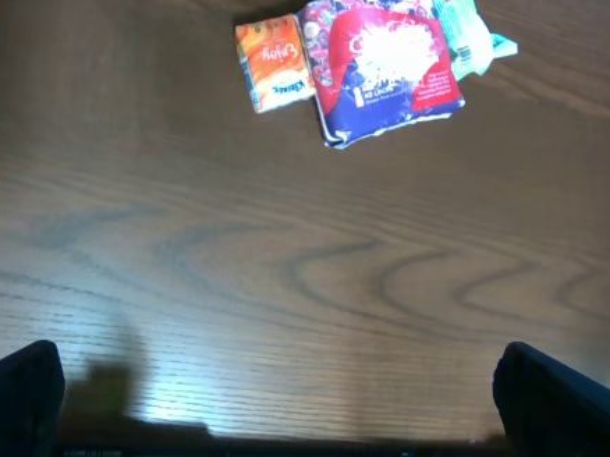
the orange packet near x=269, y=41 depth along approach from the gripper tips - 13.3in
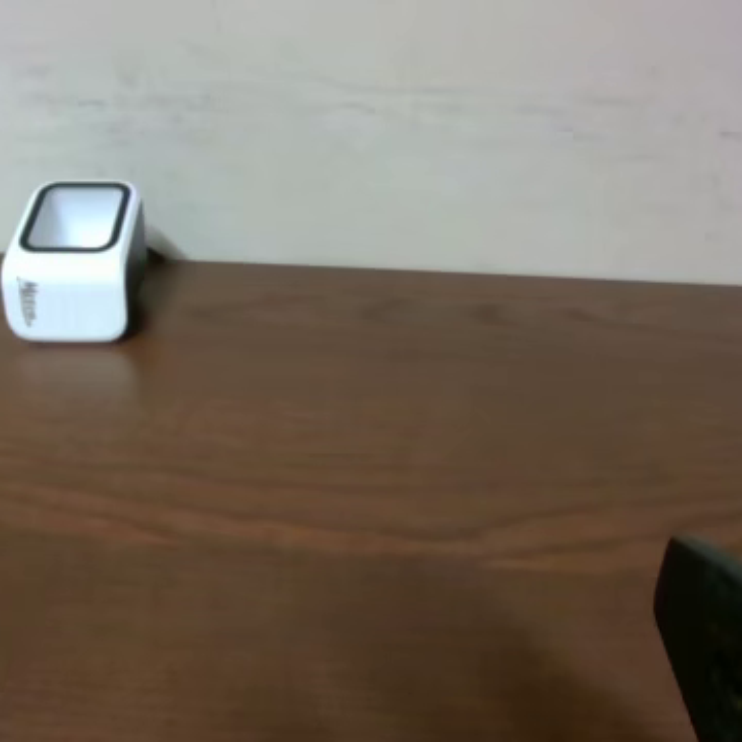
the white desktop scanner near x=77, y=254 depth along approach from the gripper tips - 15.2in
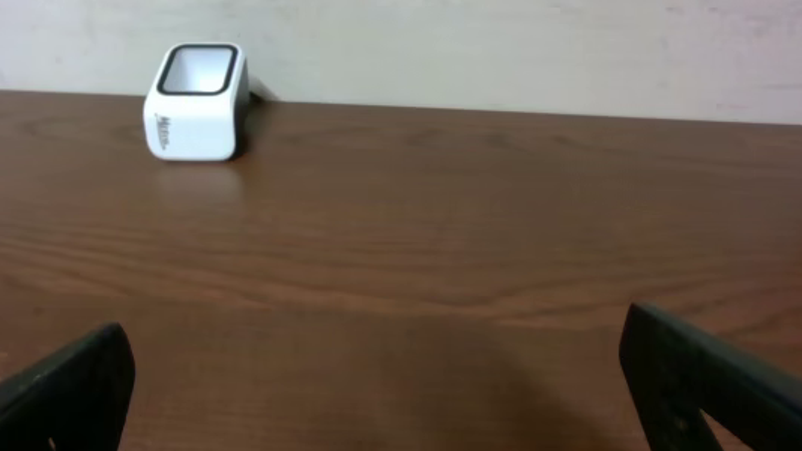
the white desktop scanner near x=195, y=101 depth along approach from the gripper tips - 15.0in
